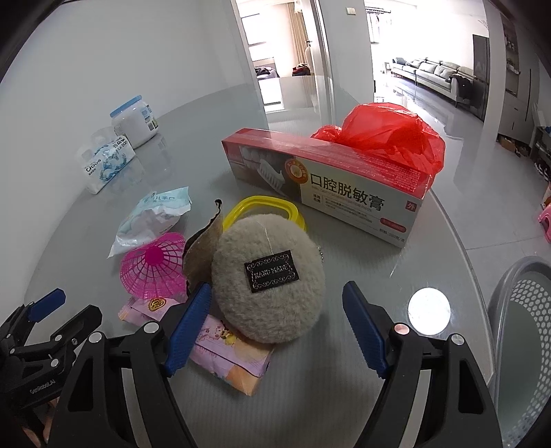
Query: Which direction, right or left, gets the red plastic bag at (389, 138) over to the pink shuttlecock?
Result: Left.
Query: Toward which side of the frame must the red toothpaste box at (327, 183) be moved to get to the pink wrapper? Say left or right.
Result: Left.
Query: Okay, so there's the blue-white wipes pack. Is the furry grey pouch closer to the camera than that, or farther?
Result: Closer.
